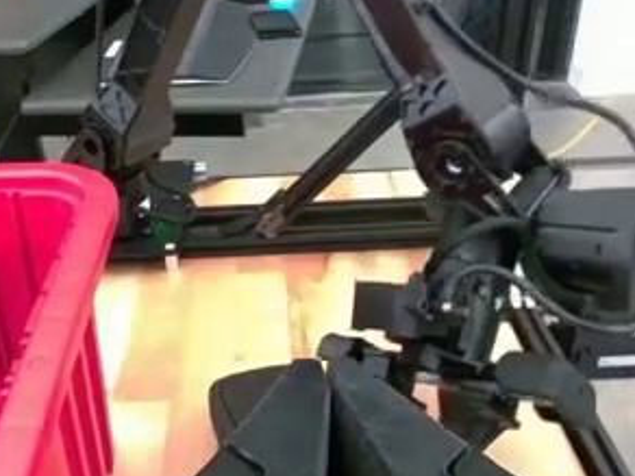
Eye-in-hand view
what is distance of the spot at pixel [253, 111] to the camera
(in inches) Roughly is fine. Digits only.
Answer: 36
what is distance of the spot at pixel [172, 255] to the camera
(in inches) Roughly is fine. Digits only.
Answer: 28
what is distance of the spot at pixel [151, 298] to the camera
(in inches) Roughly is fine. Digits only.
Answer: 26
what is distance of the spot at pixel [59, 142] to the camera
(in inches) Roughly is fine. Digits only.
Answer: 40
